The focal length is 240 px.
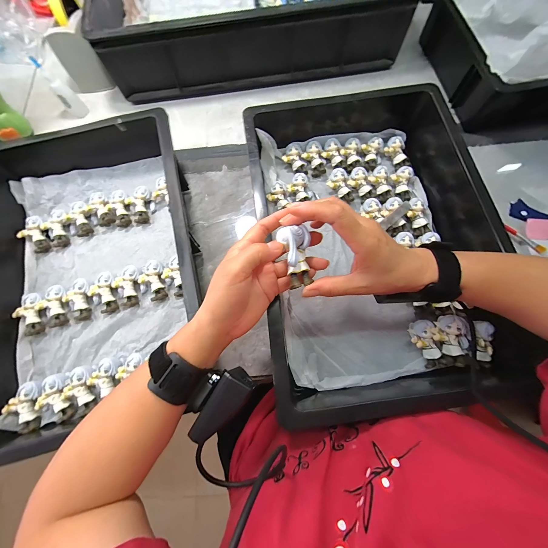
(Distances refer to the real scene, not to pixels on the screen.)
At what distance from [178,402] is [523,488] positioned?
10.18 inches

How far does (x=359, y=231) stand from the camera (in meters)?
0.205

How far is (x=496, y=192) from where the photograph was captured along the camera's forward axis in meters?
0.389

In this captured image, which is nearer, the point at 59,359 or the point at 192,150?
the point at 59,359

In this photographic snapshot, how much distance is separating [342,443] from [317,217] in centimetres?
23.3

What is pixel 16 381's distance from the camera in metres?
0.336

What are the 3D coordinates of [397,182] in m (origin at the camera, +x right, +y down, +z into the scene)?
(0.206, -0.153, 0.393)

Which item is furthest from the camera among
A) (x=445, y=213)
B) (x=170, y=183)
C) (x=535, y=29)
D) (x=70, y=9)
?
(x=70, y=9)

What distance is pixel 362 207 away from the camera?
0.389 metres

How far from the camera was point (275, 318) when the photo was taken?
0.895 feet

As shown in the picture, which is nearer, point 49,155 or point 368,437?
point 368,437

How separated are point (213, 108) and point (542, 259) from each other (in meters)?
0.579

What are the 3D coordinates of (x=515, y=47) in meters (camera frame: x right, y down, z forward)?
(0.436, -0.410, 0.426)

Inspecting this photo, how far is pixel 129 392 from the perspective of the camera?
0.211m

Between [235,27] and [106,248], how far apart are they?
1.498ft

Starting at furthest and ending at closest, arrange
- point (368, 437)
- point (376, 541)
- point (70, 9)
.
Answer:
point (70, 9) → point (368, 437) → point (376, 541)

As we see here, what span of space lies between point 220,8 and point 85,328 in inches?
27.50

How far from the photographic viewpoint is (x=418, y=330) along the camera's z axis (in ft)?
1.063

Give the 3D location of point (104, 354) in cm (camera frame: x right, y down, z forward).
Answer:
(-25.3, 12.0, 35.1)

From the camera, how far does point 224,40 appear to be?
1.439 feet

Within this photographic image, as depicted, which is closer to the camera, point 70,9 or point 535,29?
point 535,29

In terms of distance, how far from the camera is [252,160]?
0.338 m

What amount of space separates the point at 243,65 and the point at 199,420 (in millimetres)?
613
